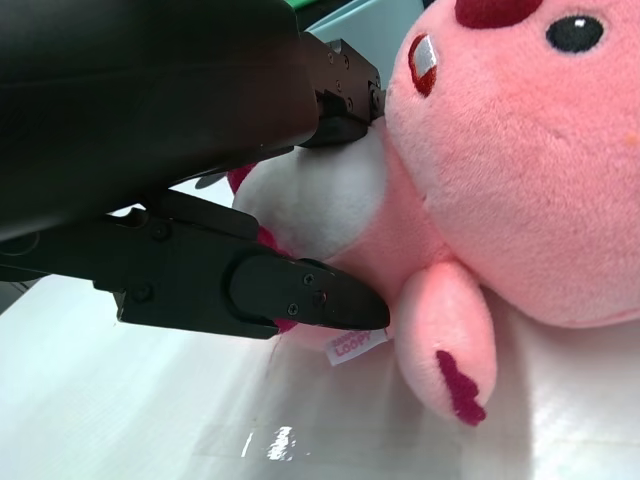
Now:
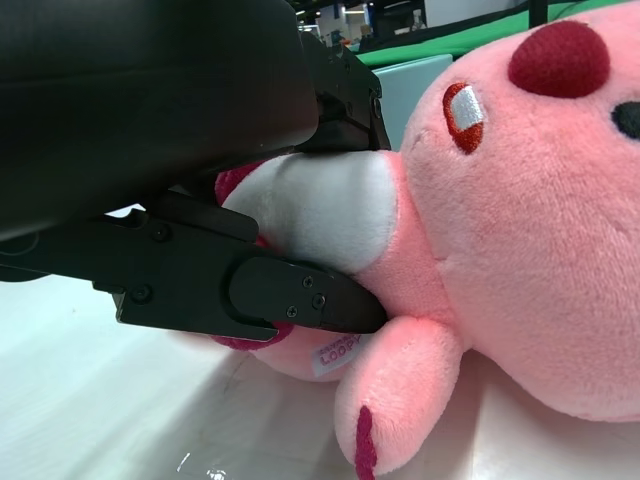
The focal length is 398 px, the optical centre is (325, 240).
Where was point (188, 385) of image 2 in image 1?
[235, 378]
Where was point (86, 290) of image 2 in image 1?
hidden
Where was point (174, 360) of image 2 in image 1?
[217, 356]
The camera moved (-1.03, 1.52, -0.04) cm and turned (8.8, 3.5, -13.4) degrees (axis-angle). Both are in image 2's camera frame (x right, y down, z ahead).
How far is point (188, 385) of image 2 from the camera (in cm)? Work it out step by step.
Same point in image 1: (235, 378)
Lens distortion: small
Without the rotation = (235, 378) rotated by (-8.8, -3.5, 13.4) degrees = (163, 423)
Shift in y = 423 - 385 = 38 px
Pixels from centre = 423 - 240 = 183 px
Depth = (focal length · move down - pixels from centre · move ahead) / shift = (398 · 1.52 - 183 · (-0.04)) / 38 = (604.96 - (-7.32)) / 38 = 612.28 / 38 = 16.1 cm
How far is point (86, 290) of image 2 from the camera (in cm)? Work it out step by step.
Same point in image 1: hidden, so can't triangulate
Estimated depth ≈ 28.1 cm
